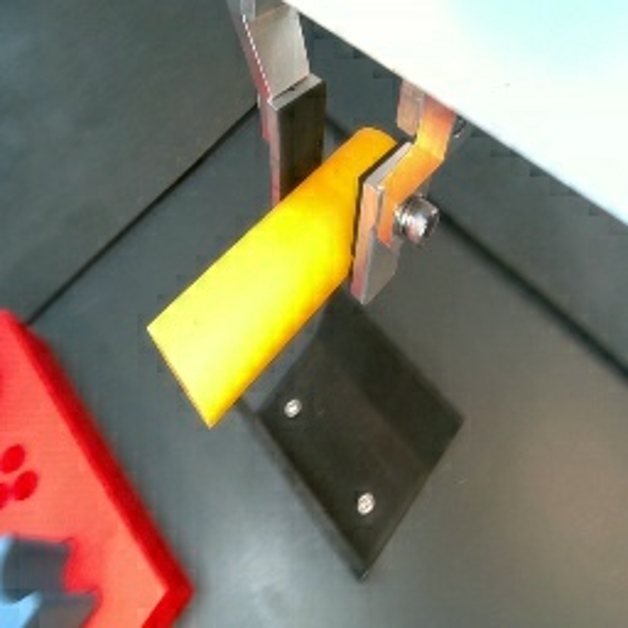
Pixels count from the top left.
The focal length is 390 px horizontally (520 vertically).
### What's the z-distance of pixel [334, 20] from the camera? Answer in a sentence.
In camera coordinates, pixel [334, 20] has a depth of 81 mm.

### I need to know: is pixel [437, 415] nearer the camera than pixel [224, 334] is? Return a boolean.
False

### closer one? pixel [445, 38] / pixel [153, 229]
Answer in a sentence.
Of pixel [445, 38] and pixel [153, 229], the one in front from the camera's view is pixel [445, 38].

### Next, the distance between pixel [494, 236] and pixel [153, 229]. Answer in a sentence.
Taking depth into account, pixel [494, 236] and pixel [153, 229] are 326 mm apart.

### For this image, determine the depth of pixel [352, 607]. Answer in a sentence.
The z-distance from the camera to pixel [352, 607] is 258 mm.

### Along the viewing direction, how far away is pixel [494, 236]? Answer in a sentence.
The range from the camera to pixel [494, 236] is 330 mm.

